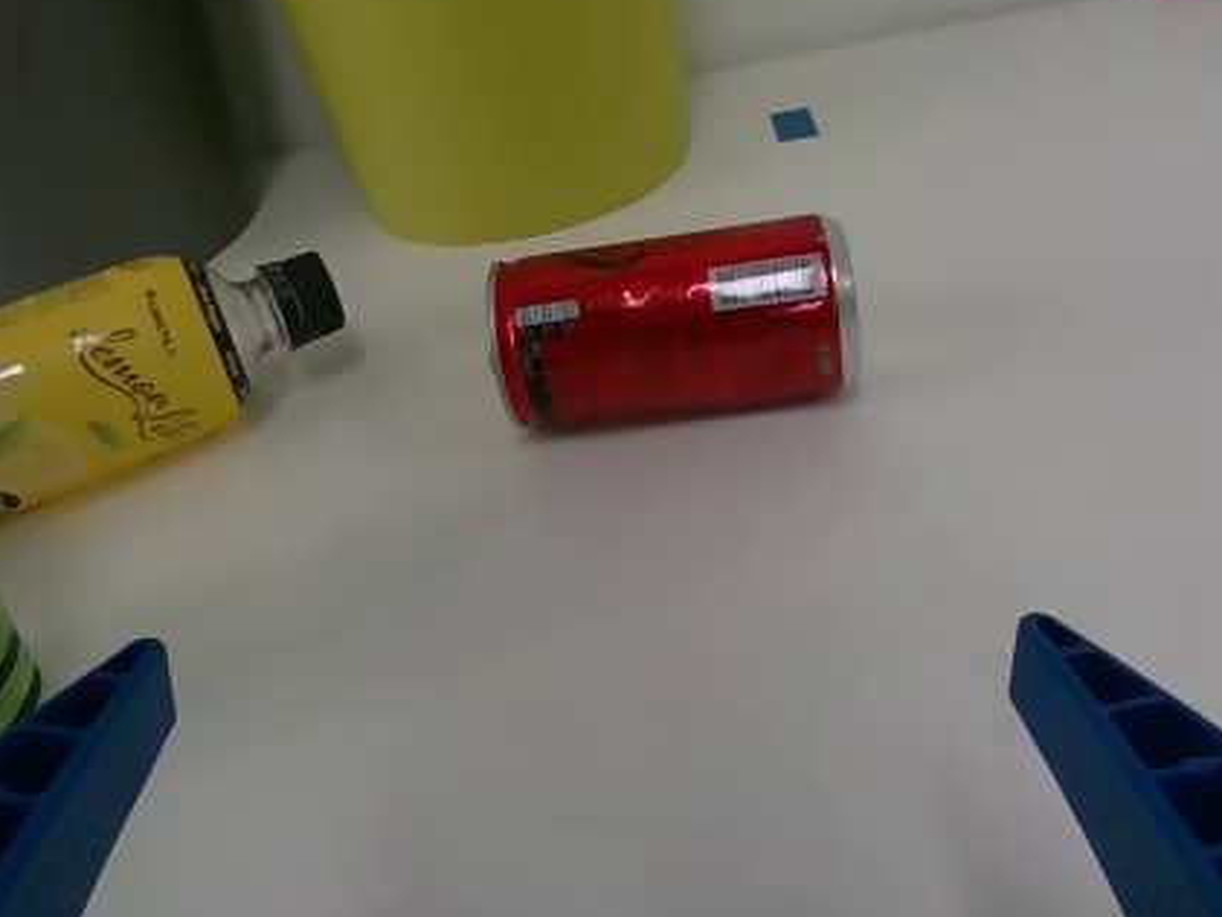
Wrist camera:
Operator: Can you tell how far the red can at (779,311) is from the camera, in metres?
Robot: About 0.320 metres.
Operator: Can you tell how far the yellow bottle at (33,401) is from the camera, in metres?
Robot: About 0.351 metres.
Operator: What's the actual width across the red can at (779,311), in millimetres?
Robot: About 52 millimetres.
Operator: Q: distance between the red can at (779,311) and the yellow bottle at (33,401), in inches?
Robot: About 9.0 inches.
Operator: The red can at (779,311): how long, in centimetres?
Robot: About 10.4 centimetres.
